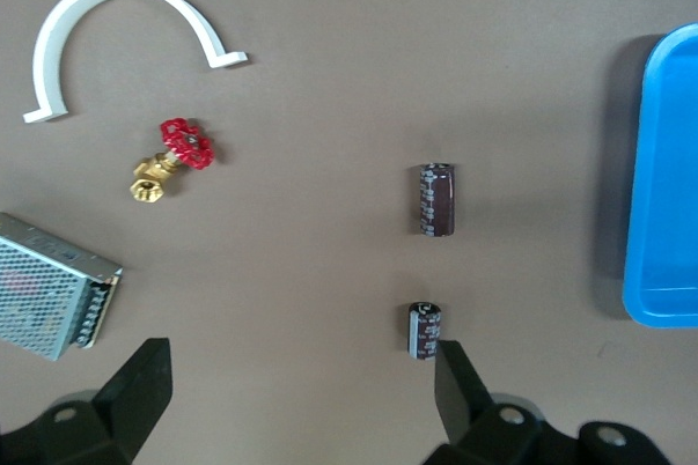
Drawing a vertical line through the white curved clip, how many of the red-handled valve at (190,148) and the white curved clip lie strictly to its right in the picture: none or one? One
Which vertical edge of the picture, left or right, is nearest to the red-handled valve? Left
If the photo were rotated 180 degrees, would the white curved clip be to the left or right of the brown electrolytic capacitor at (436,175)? Right
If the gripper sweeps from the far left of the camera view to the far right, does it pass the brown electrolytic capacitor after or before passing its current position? After
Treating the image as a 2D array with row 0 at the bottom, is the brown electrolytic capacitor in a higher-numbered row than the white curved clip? No
